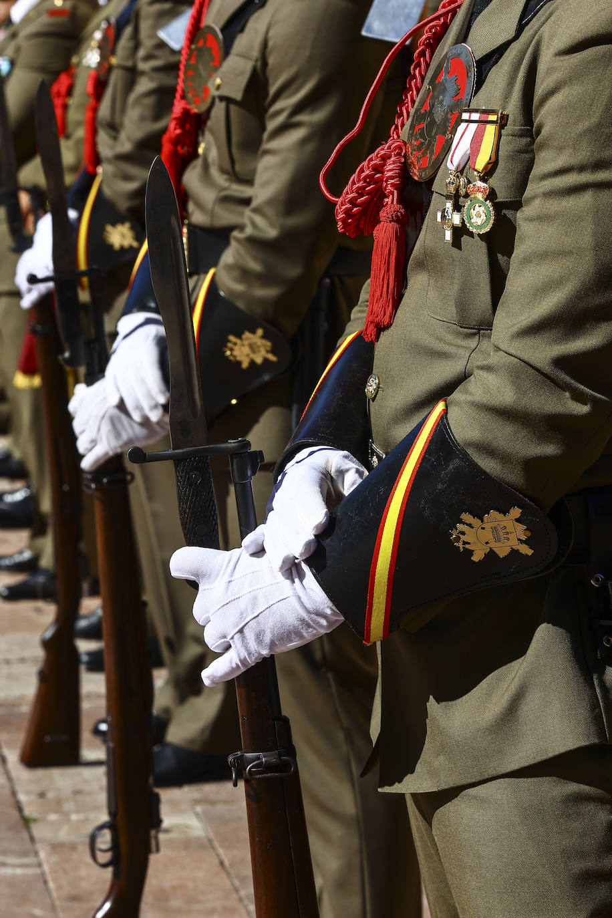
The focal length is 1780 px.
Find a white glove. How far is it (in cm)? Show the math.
Position in the image: (250, 606)
Edge pixels: (172, 574), (333, 629)
Size in pixels = sqrt((333 - 172)**2 + (629 - 574)**2) = 170 px
Real size ~ 14.1 cm
Distance = focal length * real size / size in pixels = 1780 * 14.1 / 170 = 147.6 cm
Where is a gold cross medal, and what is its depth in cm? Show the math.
Position in the image: (455, 178)
Edge pixels: (446, 240), (464, 123)
Size in pixels = sqrt((464 - 446)**2 + (240 - 123)**2) = 118 px
Real size ~ 9.7 cm
Distance = focal length * real size / size in pixels = 1780 * 9.7 / 118 = 146.3 cm
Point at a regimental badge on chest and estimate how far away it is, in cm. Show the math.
Position in the image: (439, 113)
Edge pixels: (414, 177), (466, 45)
Size in pixels = sqrt((466 - 414)**2 + (177 - 45)**2) = 142 px
Real size ~ 11.9 cm
Distance = focal length * real size / size in pixels = 1780 * 11.9 / 142 = 149.2 cm
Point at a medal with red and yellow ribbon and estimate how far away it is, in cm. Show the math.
Position in the image: (481, 166)
Edge pixels: (477, 233), (484, 109)
Size in pixels = sqrt((484 - 477)**2 + (233 - 109)**2) = 124 px
Real size ~ 9.9 cm
Distance = focal length * real size / size in pixels = 1780 * 9.9 / 124 = 142.1 cm
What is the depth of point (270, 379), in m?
2.15
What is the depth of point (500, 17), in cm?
144.2
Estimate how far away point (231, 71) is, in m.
2.15
